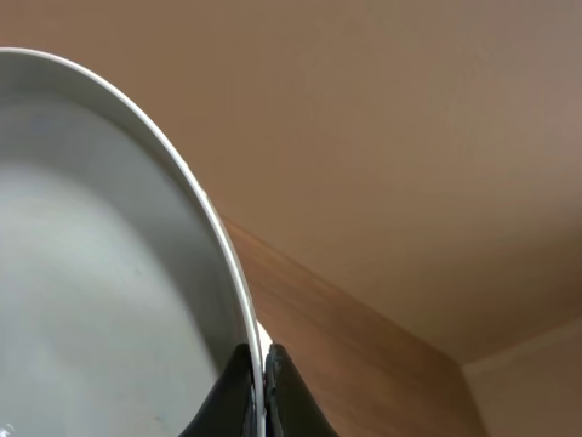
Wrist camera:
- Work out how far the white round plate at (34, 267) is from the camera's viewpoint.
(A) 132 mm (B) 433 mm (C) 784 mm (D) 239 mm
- A
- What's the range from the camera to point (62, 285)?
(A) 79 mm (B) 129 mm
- B
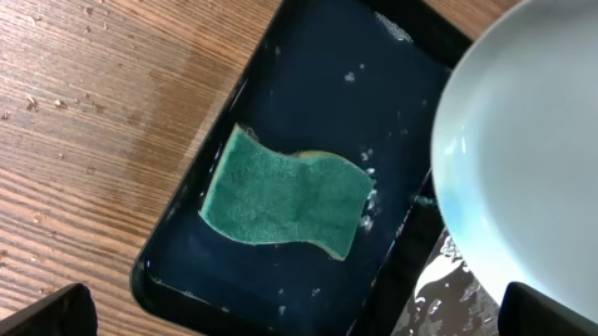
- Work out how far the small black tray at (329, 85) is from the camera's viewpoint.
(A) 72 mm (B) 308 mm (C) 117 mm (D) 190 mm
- B
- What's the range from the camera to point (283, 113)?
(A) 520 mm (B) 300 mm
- B
